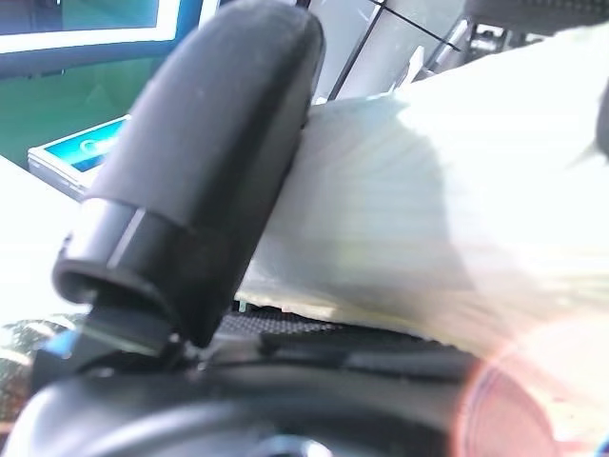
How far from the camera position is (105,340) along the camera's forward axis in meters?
0.052

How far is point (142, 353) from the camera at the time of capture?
5.2 cm

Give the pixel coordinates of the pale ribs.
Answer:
(428, 209)
